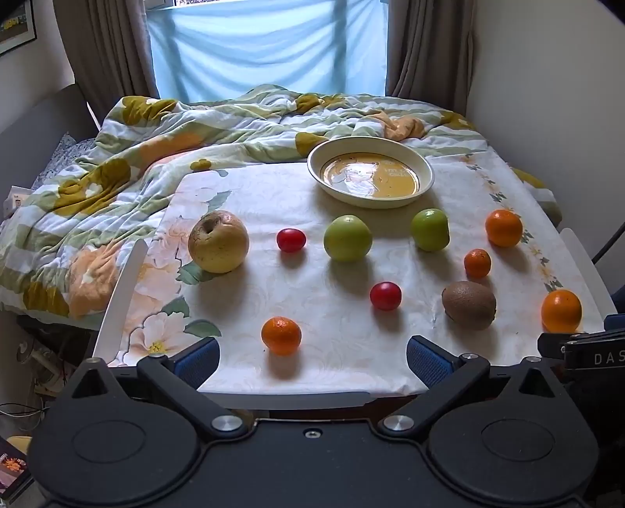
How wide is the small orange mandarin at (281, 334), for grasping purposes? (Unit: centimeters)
4 cm
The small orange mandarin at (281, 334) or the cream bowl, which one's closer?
The small orange mandarin
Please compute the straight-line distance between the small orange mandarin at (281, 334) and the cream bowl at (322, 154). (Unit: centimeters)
33 cm
